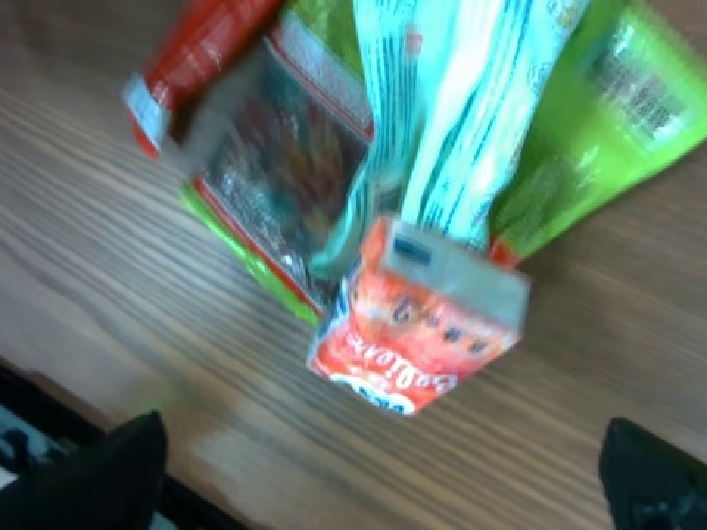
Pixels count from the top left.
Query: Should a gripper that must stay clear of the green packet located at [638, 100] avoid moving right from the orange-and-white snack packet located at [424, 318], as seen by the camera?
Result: Yes.
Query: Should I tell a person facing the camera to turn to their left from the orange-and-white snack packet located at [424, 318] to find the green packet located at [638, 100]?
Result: Yes.
